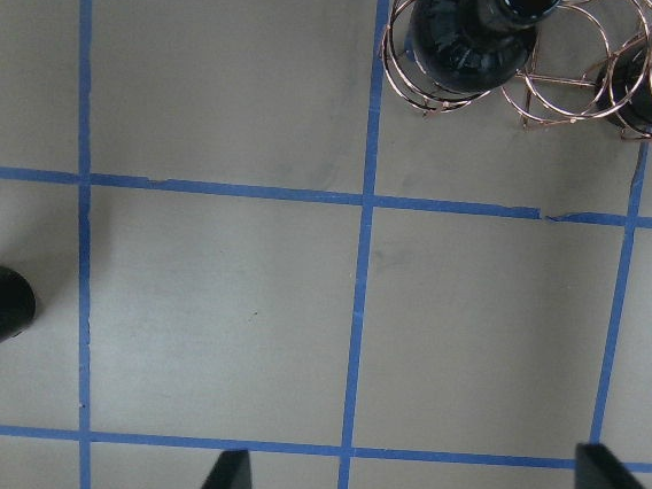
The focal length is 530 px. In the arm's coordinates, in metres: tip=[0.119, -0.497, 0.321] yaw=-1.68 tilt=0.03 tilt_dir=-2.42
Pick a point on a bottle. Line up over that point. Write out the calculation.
Bottle: pixel (473, 32)
Where the gripper would land: (375, 286)
Error right in the image ≈ 0.044 m
Error up in the image ≈ 0.158 m
Image right, in the arm's axes = (cos(yaw), sin(yaw)) = (cos(-1.68), sin(-1.68)) = (-0.109, -0.994)
Image up, in the arm's axes = (-sin(yaw), cos(yaw)) = (0.994, -0.109)
Move = error right × image right + error up × image up = 0.044 × (-0.109, -0.994) + 0.158 × (0.994, -0.109) = (0.152, -0.061) m
Target = tip + move = (0.119, -0.497) + (0.152, -0.061) = (0.271, -0.558) m
Distance to move = √(0.152² + (-0.061)²) = 0.164 m
Lined up to begin with (within 0.02 m)? 0.164 ≥ 0.02, so no
